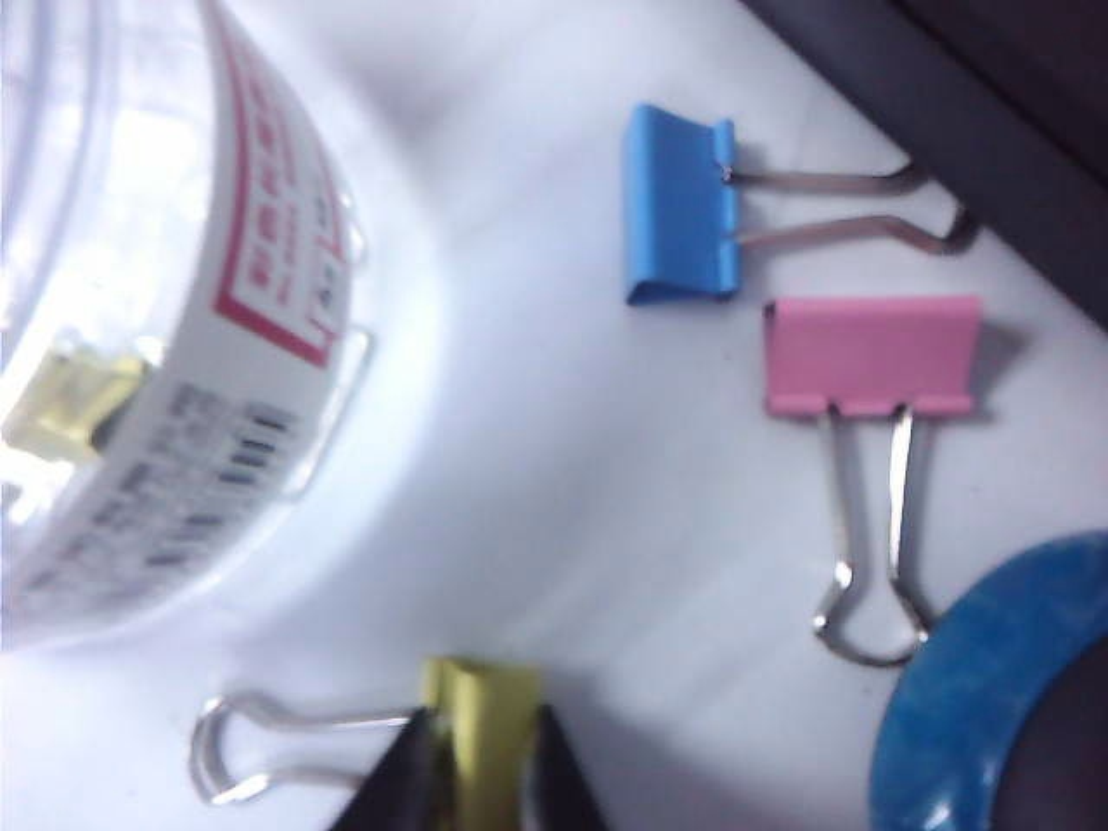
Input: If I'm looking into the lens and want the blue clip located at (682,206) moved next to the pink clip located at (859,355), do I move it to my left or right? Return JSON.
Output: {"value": "left"}
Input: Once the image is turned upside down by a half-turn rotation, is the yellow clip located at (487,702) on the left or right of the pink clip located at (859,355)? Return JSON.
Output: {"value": "right"}
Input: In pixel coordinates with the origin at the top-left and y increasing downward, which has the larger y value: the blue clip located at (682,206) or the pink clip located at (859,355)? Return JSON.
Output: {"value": "the pink clip"}
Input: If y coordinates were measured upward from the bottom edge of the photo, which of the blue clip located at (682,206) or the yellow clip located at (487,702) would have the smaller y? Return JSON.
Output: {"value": "the yellow clip"}
